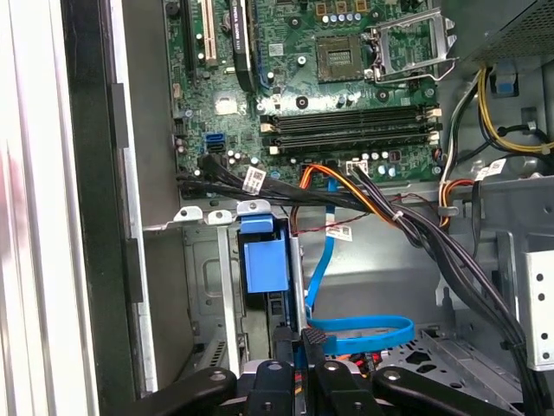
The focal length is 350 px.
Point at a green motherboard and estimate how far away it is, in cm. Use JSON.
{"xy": [306, 106], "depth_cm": 31.9}
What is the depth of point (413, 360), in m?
0.28
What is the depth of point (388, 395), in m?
0.10
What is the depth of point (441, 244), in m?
0.24
